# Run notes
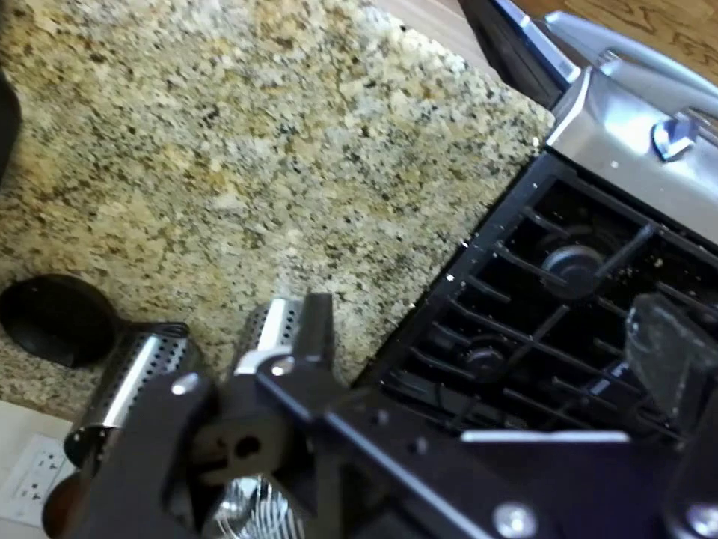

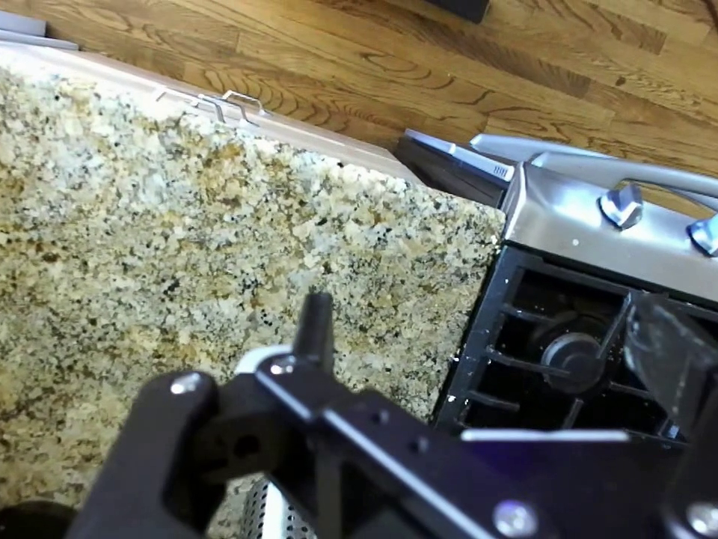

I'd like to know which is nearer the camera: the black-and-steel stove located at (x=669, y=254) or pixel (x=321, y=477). Pixel (x=321, y=477).
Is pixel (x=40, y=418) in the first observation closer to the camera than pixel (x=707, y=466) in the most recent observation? Nope.
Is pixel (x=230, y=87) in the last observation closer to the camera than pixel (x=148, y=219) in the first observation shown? Nope.
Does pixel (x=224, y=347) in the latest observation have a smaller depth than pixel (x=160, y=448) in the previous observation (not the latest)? Nope.
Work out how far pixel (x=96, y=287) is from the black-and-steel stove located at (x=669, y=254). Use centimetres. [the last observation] 65.2 cm.
